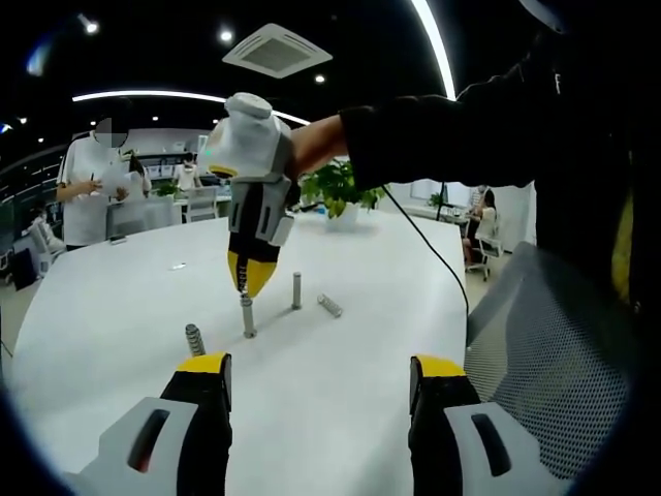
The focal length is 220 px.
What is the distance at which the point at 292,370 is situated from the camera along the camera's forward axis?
0.694 feet

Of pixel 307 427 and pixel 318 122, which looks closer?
pixel 307 427

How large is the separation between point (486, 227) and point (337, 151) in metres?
3.347

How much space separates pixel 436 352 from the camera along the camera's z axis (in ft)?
0.788

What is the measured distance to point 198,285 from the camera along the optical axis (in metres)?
0.369

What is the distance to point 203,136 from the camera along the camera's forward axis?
438.0cm

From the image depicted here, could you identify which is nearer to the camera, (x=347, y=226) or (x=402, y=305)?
(x=402, y=305)

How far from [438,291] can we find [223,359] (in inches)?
17.13

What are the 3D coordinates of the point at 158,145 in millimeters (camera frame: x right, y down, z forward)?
(-4122, -2750, 3649)

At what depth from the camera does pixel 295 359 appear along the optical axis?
229 mm

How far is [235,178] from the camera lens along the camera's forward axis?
0.693 ft

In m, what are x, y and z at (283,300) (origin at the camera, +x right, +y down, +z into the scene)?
(-0.071, 0.072, 0.356)

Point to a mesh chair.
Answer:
[547,352]

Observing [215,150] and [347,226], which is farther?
[347,226]

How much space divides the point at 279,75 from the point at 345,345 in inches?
126.41

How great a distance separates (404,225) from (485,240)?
206.2cm

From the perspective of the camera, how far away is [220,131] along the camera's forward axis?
5.82 inches

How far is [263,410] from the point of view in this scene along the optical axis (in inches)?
6.13
